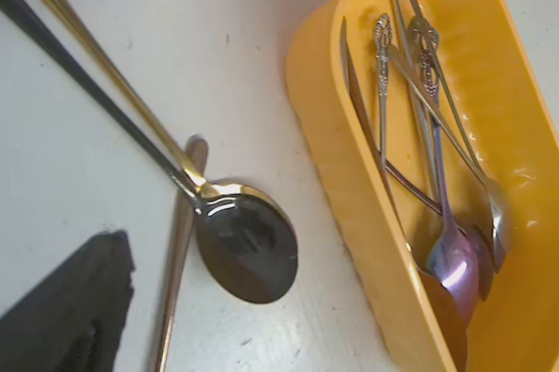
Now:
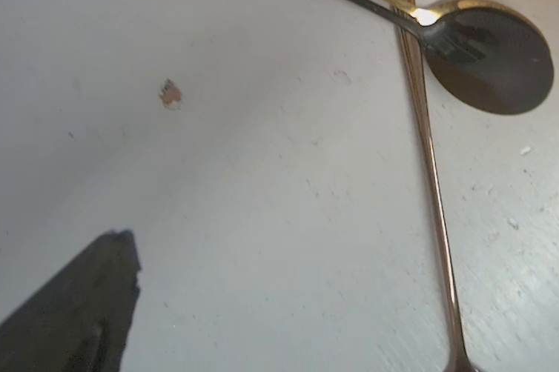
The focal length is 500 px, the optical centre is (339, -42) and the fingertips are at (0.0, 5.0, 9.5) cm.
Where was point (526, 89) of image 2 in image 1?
[270, 282]
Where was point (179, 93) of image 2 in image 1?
out of view
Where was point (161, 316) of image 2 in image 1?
out of view
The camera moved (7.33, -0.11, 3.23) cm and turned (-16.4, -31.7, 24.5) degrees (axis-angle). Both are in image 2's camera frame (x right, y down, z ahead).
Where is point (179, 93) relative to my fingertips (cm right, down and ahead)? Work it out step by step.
In image 1: out of view, so can't triangulate
Depth by eye ~ 22.5 cm
Right of the camera ~ -7.3 cm
Down from the camera ~ 5.7 cm
Offset = (right, down, depth) - fingertips = (-7.3, 5.7, 22.5) - (0.0, 5.0, 9.5) = (-7.3, 0.7, 13.0) cm
Would the fingertips close on that exact spot? no
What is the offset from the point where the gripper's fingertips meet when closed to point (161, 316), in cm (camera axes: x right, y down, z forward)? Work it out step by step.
In image 1: out of view, so can't triangulate
Depth by eye ~ 21.0 cm
Right of the camera ~ -7.6 cm
Down from the camera ~ 14.1 cm
Offset = (right, down, depth) - fingertips = (-7.6, 14.1, 21.0) - (0.0, 5.0, 9.5) = (-7.6, 9.1, 11.5) cm
Would the fingertips close on that exact spot? no
